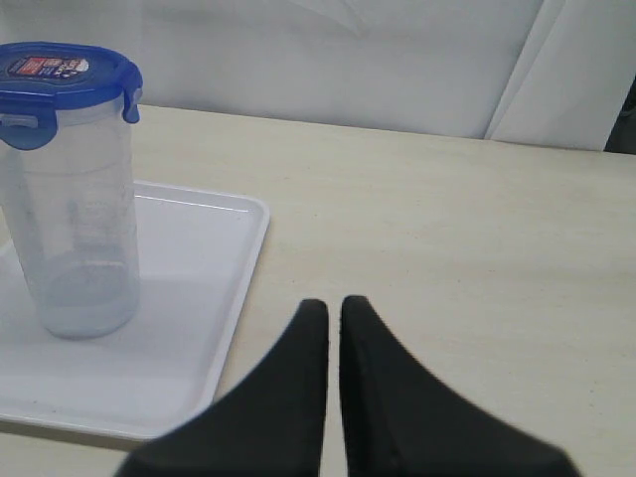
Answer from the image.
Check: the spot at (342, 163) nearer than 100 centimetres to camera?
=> yes
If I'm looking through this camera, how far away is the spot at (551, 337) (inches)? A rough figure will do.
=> around 16 inches
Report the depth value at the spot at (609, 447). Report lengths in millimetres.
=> around 327 millimetres
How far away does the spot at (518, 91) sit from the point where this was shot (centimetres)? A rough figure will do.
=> around 68 centimetres
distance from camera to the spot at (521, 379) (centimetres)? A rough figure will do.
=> around 36 centimetres
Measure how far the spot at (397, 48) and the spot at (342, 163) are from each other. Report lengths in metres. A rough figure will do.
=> around 0.18 metres
